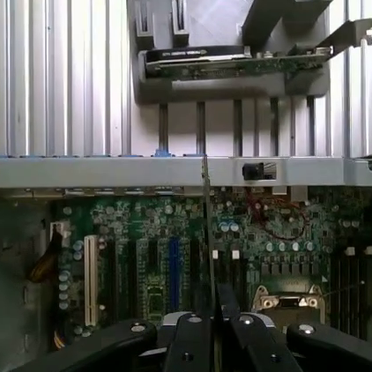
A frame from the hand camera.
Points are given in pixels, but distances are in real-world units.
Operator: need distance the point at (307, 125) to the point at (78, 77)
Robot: 25 cm
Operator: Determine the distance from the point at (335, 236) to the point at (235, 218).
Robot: 11 cm
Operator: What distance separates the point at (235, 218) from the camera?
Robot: 35 cm
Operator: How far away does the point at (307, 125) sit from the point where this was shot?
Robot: 38 cm
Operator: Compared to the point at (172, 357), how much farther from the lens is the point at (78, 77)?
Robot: 28 cm
